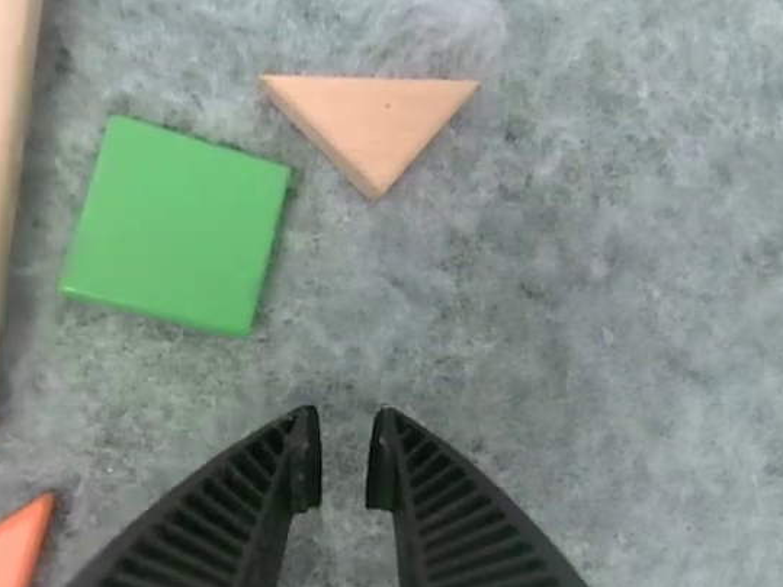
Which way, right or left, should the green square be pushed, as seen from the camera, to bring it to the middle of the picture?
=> Right
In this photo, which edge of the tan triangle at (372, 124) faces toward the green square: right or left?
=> Left
